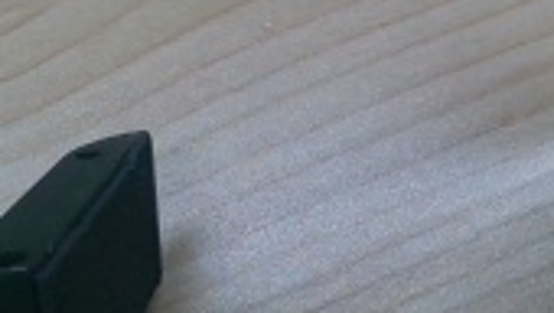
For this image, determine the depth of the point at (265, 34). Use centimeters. around 12.9cm
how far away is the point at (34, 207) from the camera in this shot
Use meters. around 0.074m
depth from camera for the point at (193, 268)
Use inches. around 4.3in
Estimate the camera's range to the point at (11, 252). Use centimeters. around 6.6cm
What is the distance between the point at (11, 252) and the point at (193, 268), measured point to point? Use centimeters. around 4.6cm
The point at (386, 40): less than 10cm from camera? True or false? false
